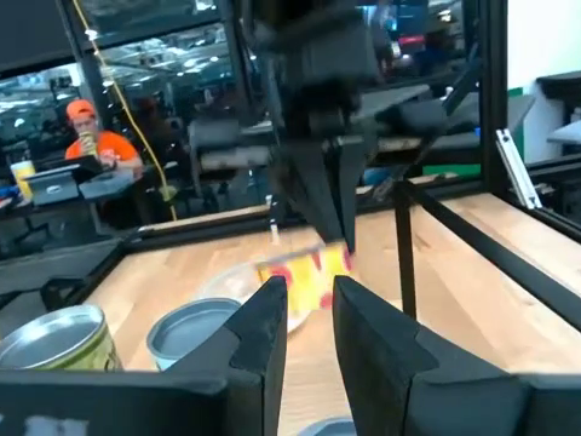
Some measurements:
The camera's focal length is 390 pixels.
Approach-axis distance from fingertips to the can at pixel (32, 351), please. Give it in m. 0.107 m
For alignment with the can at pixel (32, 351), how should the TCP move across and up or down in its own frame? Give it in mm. 162 mm left, then 107 mm down
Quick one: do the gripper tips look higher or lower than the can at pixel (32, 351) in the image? higher
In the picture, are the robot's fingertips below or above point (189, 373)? above
